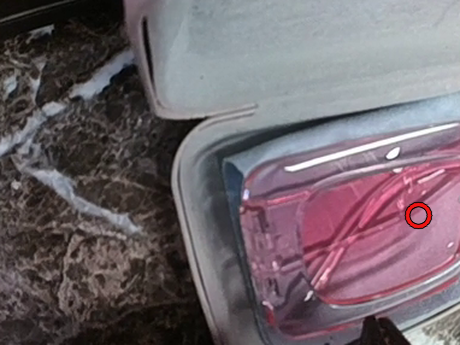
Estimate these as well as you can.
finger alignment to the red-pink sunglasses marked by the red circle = 3 centimeters to the right, 3 centimeters up.
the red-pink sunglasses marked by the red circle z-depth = 10 centimeters.
